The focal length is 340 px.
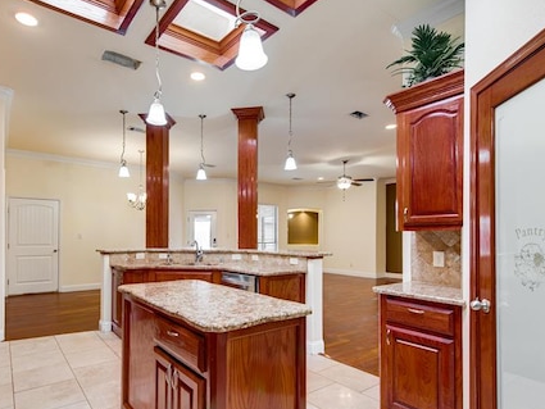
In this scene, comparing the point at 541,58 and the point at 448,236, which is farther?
the point at 448,236

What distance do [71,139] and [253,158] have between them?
3.47 m

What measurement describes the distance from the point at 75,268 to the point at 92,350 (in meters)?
4.12

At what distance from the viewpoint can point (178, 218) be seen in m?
8.92

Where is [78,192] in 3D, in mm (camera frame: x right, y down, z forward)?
(-4162, -245, 6746)

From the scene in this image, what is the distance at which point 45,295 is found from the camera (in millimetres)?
5948

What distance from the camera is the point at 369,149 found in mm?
6903

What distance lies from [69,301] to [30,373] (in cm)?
327

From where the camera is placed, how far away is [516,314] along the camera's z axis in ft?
5.43

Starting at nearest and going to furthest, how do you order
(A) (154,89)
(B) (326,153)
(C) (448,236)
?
(C) (448,236) → (A) (154,89) → (B) (326,153)

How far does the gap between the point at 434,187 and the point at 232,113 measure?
313 cm

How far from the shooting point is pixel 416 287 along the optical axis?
2.34m

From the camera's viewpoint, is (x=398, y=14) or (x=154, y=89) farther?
(x=154, y=89)

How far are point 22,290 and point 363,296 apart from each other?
21.8 feet

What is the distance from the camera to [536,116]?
1.61 m

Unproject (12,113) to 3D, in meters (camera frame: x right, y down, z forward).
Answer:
(-3.55, -1.24, 4.25)

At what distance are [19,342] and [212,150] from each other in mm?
4500

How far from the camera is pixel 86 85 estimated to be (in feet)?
11.9

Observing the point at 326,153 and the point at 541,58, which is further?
the point at 326,153

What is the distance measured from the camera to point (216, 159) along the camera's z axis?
7.32 m

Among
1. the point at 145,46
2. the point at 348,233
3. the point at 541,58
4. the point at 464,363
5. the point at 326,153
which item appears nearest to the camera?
the point at 541,58

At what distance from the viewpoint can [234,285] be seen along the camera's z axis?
355 centimetres

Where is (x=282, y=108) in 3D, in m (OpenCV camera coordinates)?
(0.09, -1.24, 4.58)
